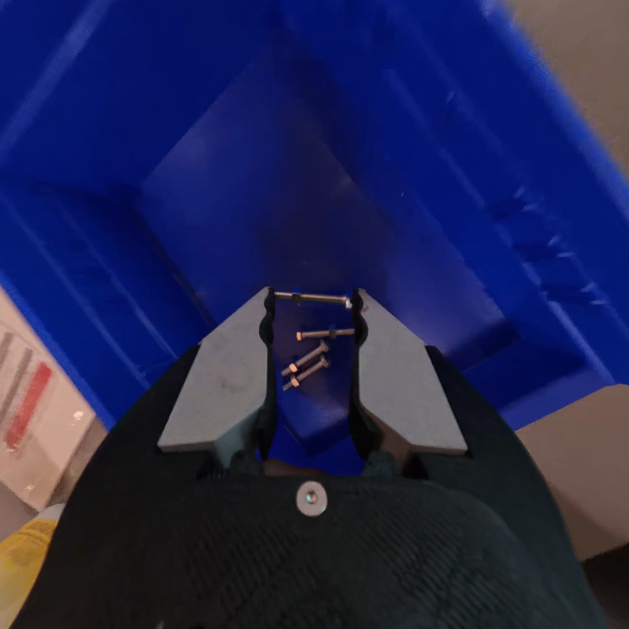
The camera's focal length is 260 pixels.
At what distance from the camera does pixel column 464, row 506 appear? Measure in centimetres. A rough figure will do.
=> The range from the camera to pixel column 464, row 506 is 5 centimetres.
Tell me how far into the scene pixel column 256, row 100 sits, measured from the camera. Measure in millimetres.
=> Pixel column 256, row 100 is at a depth of 189 millimetres.
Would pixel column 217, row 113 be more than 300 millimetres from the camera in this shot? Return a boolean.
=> false
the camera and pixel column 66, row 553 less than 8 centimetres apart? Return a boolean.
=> true
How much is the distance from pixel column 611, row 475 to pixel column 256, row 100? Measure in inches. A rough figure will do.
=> From pixel column 611, row 475 to pixel column 256, row 100 it is 14 inches.
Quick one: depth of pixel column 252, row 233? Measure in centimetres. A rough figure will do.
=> The range from the camera to pixel column 252, row 233 is 20 centimetres.
